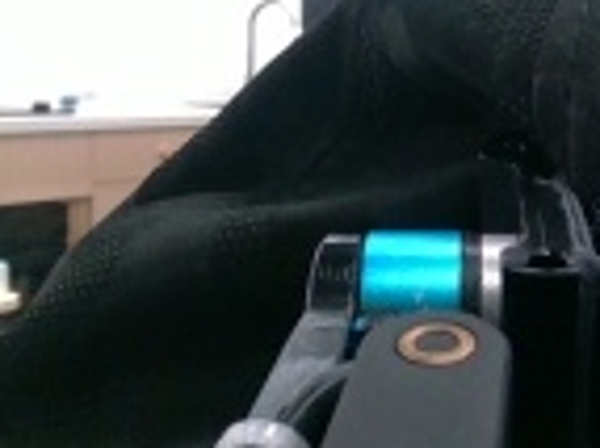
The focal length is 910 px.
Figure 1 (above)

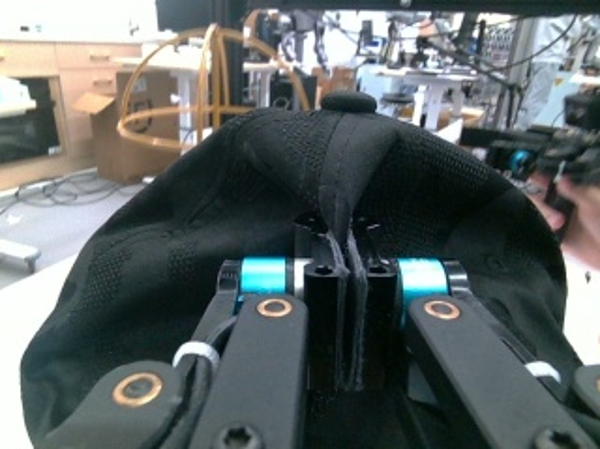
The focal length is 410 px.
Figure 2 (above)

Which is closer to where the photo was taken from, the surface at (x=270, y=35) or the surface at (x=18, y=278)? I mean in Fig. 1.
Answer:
the surface at (x=18, y=278)
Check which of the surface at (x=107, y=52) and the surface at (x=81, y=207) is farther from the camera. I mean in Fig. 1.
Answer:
the surface at (x=107, y=52)
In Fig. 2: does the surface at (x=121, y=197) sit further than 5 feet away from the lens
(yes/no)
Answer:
yes
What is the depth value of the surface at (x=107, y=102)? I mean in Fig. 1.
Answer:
10.2 feet
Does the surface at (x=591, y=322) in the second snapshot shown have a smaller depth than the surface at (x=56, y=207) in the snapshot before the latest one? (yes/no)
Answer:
yes
